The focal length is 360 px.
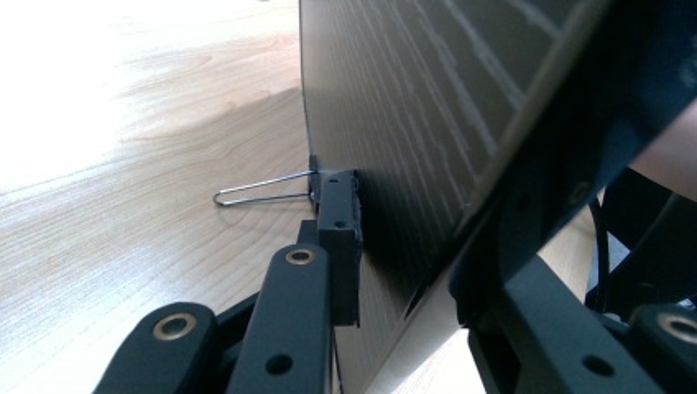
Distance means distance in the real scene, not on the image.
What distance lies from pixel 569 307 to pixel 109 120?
29.4cm

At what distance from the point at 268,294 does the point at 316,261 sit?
0.043 feet

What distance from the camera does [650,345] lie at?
5.7 centimetres

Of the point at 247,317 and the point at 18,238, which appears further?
the point at 18,238

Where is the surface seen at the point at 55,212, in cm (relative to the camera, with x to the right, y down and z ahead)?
(-16.8, 0.9, 20.2)

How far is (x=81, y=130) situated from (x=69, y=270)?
10.5cm

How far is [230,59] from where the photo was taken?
0.349 meters

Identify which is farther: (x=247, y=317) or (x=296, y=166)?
(x=296, y=166)

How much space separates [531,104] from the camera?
39 mm

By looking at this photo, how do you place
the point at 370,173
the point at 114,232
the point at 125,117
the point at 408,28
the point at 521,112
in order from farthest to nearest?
the point at 125,117, the point at 114,232, the point at 370,173, the point at 408,28, the point at 521,112

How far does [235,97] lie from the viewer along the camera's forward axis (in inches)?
12.51

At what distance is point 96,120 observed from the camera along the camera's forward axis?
0.817 feet

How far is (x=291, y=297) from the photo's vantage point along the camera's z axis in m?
0.064

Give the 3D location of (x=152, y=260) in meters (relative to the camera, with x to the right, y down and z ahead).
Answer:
(-0.114, 0.037, 0.206)

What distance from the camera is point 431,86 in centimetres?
6.1

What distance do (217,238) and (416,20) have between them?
20.0 cm

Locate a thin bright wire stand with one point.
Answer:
(262, 191)

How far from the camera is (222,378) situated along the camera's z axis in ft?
0.197
